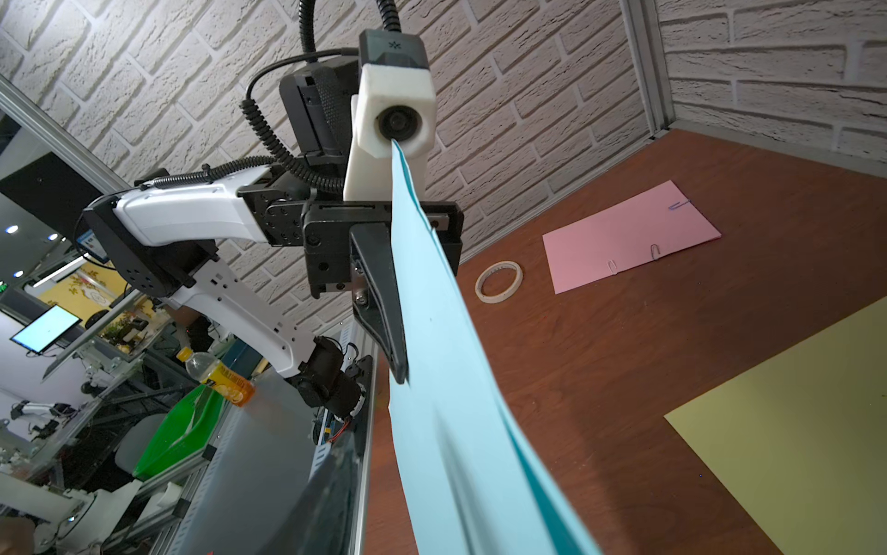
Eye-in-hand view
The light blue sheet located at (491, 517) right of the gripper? Yes.
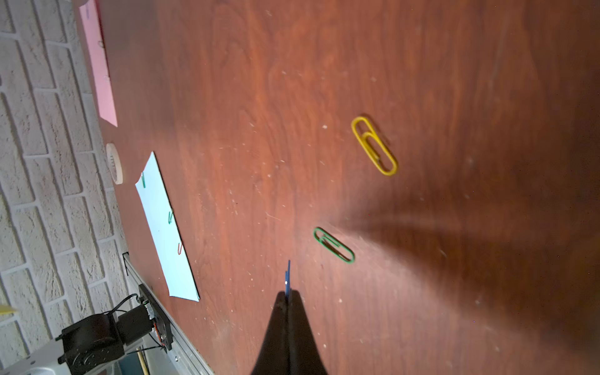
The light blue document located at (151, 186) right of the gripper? No.
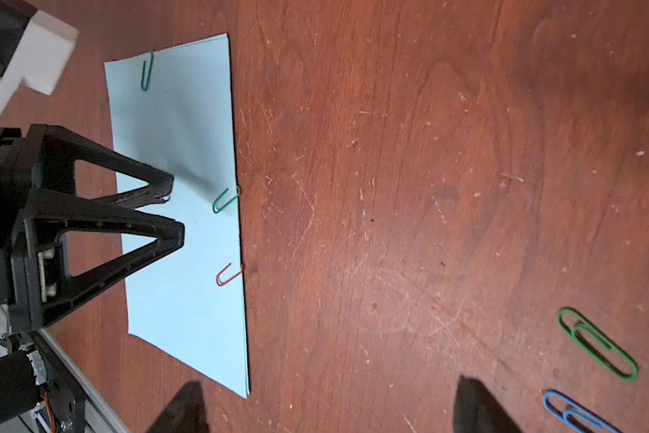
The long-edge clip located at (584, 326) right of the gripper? Yes.
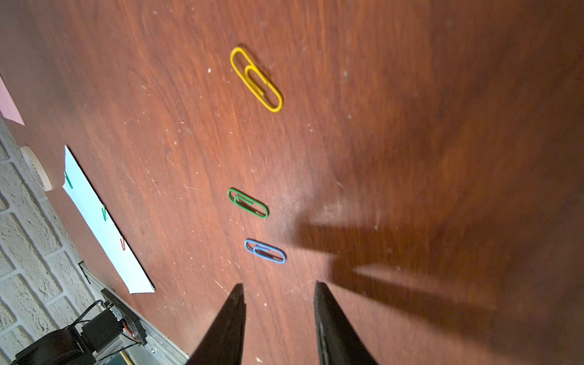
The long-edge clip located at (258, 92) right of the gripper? No.
